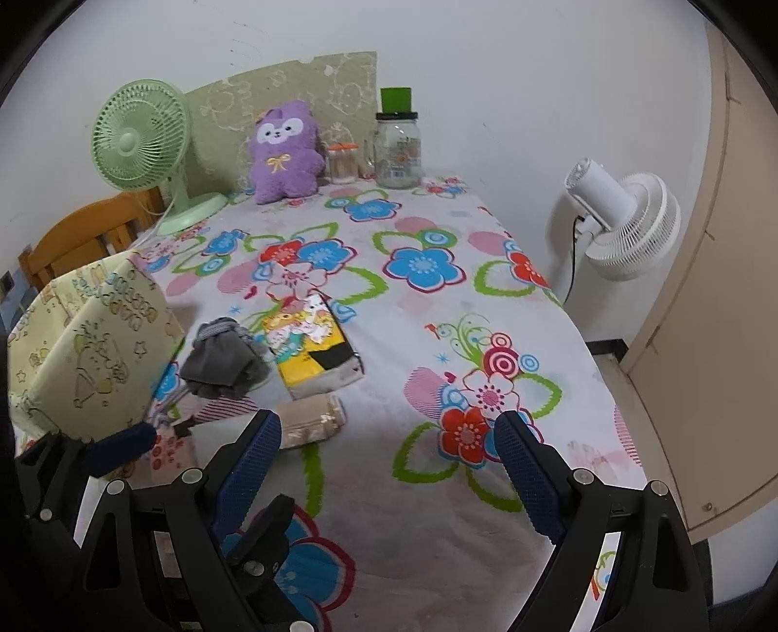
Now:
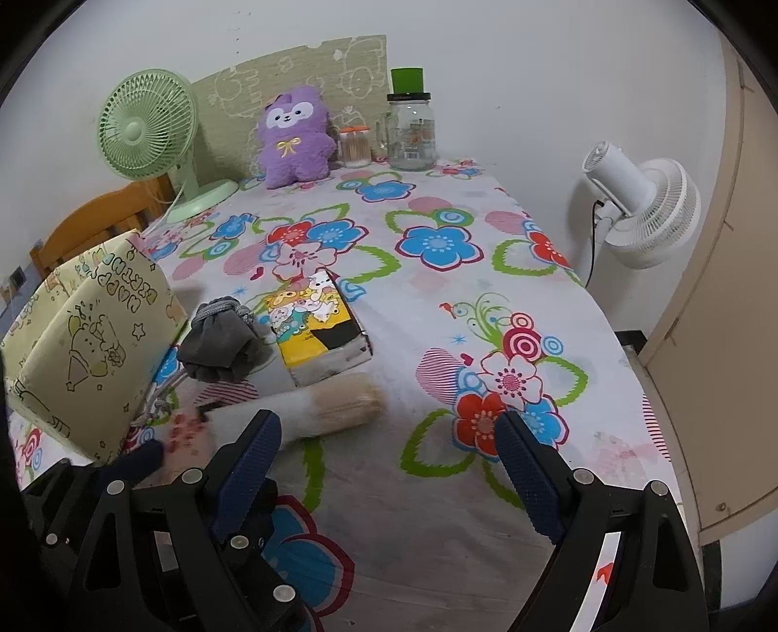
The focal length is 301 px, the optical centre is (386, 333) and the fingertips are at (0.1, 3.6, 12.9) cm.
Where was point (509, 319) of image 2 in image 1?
[489, 338]
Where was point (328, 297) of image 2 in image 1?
[322, 320]
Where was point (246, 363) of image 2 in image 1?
[247, 381]
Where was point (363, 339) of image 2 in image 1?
[356, 360]
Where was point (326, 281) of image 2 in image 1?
[319, 304]
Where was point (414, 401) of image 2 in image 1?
[403, 415]
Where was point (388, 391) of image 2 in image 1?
[379, 407]
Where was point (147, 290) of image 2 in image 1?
[148, 309]
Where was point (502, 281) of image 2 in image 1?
[483, 302]
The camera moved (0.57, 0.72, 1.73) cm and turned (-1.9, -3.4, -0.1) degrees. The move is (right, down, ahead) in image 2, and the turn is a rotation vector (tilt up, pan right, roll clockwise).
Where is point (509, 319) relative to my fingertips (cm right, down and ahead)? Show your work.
Match in image 1: (489, 338)
Lens distortion: too large to triangulate
Estimated depth ≈ 20.0 cm
Right of the camera ≈ 8.7 cm
Down from the camera ≈ -1.0 cm
Offset = (right, down, depth) − fingertips = (8.7, -1.0, 20.0) − (0.1, 3.6, 12.9) = (8.6, -4.6, 7.1) cm
Is that point where the fingertips would close? no
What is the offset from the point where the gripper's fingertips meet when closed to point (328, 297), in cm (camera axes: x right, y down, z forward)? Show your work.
Match in image 1: (322, 320)
Lens distortion: small
Corrected for the turn = (322, 320) rotated by (1.9, 3.4, 0.1) degrees = (340, 310)
Disparity in y = 310 − 297 = 13 px
Pixels from centre = 310 − 333 = -23 px
Depth = (focal length × move down − pixels from centre × move ahead) / disparity = (301 × 0.72 − (-23) × 1.73) / 13 = (216.72 − (-39.79)) / 13 = 256.51 / 13 = 19.7 cm
Right of the camera = (x − centre x) × depth / focal length = (328 − 386) × 19.7 / 301 = -3.8 cm
Down from the camera = (y − centre y) × depth / focal length = (297 − 333) × 19.7 / 301 = -2.4 cm
Offset = (right, down, depth) − fingertips = (-3.8, -2.4, 19.7) − (0.1, 3.6, 12.9) = (-3.9, -6.0, 6.8) cm
Is that point where the fingertips would close? no
